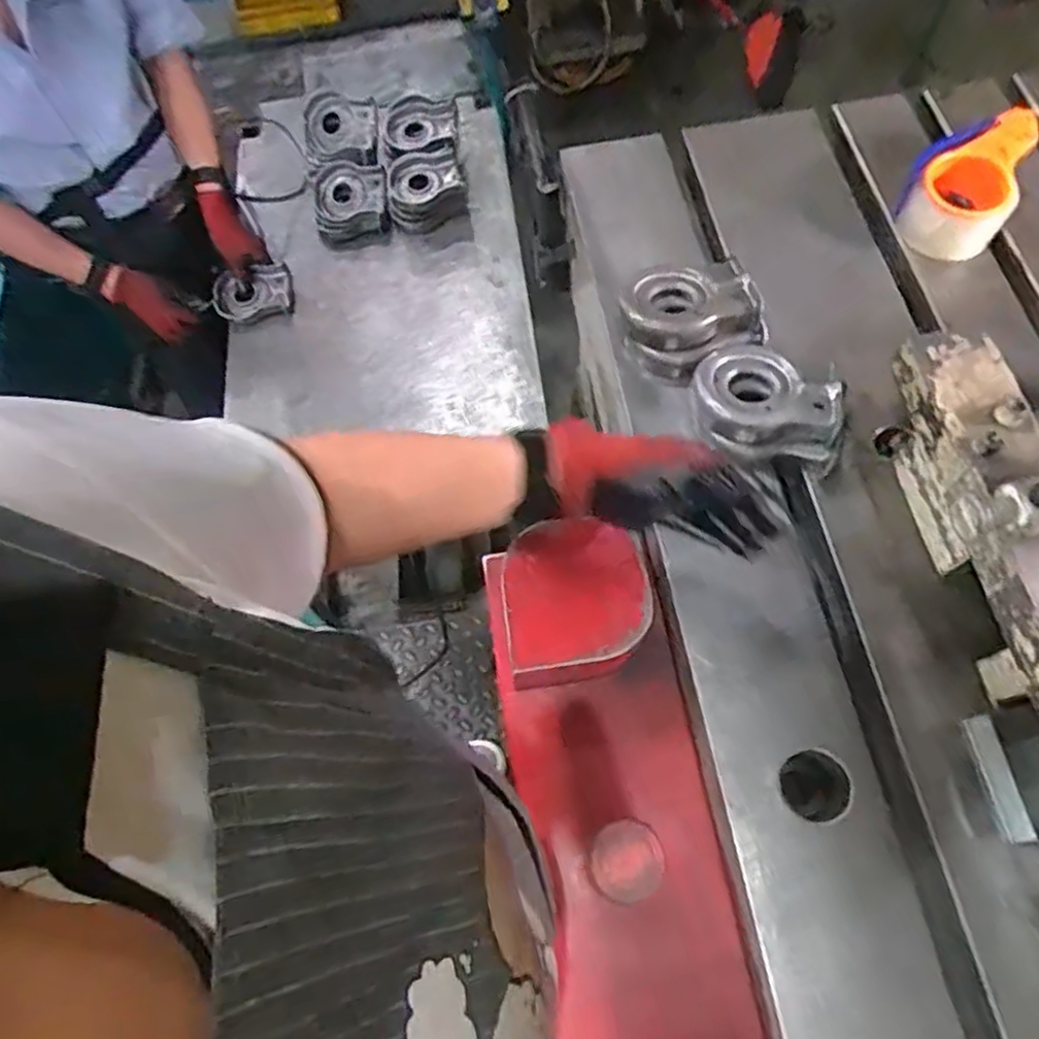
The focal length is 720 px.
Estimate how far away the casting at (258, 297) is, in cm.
120.4
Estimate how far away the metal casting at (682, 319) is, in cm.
69.7
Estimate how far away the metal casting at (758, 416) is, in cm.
65.9
